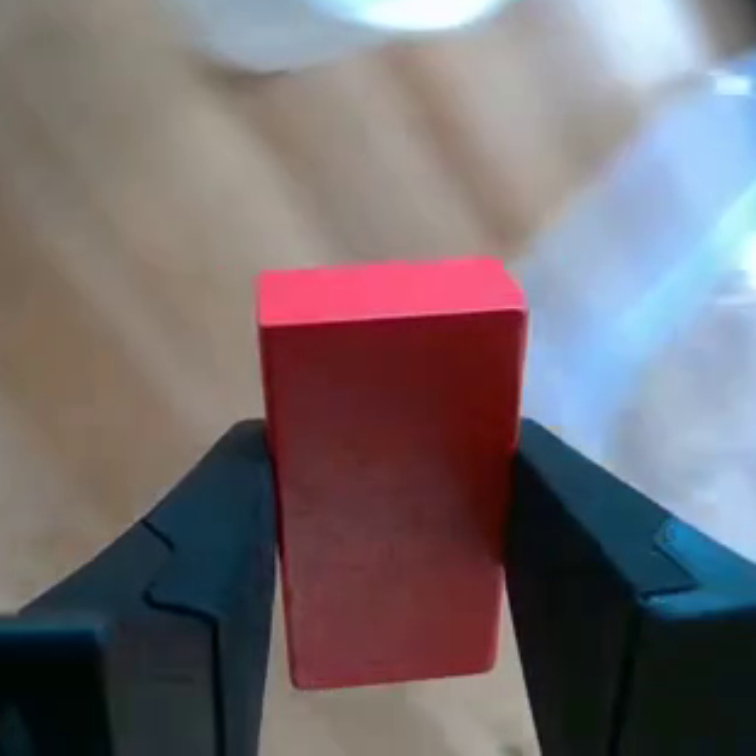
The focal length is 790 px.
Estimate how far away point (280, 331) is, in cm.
8.5
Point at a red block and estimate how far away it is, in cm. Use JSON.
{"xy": [395, 339], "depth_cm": 8.5}
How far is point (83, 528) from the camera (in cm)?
20.4
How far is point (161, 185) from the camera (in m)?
0.207
